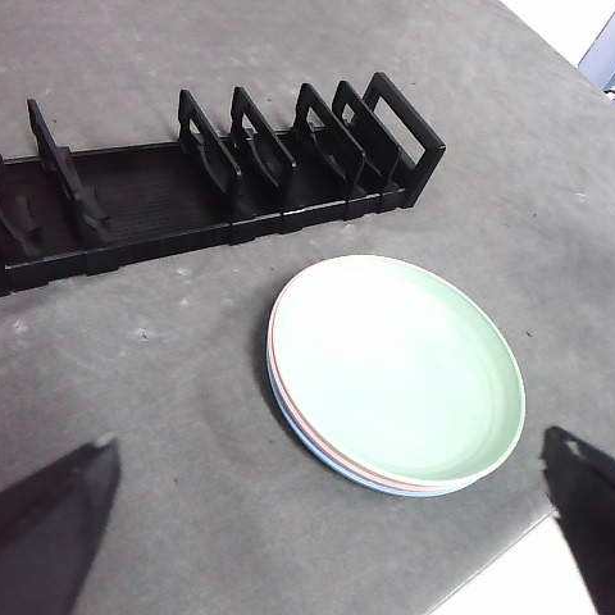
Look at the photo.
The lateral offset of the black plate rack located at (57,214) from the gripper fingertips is 21.4 centimeters left.
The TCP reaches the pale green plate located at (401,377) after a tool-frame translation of 5.5 centimeters right, 14.6 centimeters down and 31.6 centimeters forward.
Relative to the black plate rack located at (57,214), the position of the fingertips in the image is lower.
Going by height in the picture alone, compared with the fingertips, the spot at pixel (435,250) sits higher.
